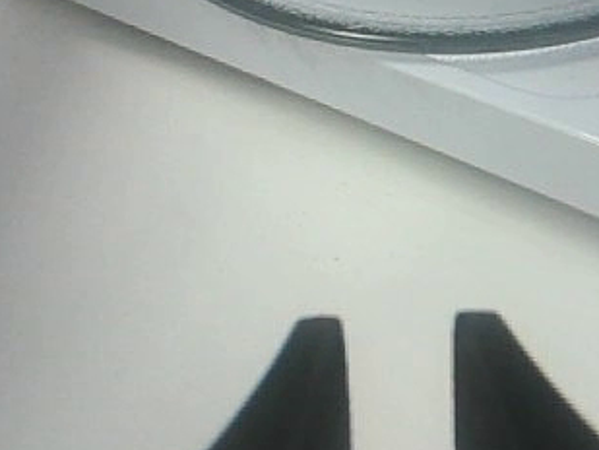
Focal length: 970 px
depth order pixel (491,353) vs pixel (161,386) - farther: pixel (161,386)
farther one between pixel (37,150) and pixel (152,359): pixel (37,150)
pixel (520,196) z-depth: 279 mm
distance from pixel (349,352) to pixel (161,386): 50 mm
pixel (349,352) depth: 258 mm
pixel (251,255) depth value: 283 mm
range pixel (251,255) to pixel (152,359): 40 mm
